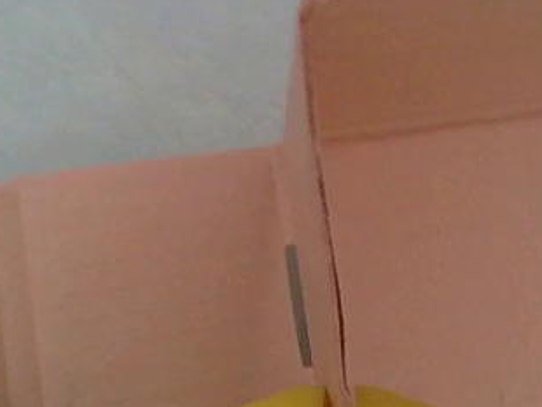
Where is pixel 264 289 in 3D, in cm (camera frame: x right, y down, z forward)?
(-0.1, 1.6, 13.1)

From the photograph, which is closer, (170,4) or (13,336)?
(13,336)

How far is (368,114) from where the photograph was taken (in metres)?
0.13

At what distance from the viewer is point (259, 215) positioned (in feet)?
0.45

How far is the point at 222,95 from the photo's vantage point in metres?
0.14

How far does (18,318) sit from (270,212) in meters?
0.05

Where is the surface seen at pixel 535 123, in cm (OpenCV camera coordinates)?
(5.6, -1.7, 14.1)

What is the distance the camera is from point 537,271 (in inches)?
5.24

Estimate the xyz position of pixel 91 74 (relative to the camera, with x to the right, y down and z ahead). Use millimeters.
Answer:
(-37, -27, 143)

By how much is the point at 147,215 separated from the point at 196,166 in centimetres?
1.4

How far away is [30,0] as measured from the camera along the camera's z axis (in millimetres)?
147

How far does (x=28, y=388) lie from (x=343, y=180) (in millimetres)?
68

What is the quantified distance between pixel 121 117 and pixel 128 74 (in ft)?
0.03

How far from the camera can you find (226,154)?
14.1 cm

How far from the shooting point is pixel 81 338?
126 mm

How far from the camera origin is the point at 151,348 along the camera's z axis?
127 mm

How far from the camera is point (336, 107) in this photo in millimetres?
129

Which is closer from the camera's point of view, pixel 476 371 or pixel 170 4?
pixel 476 371

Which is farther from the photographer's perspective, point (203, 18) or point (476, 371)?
point (203, 18)
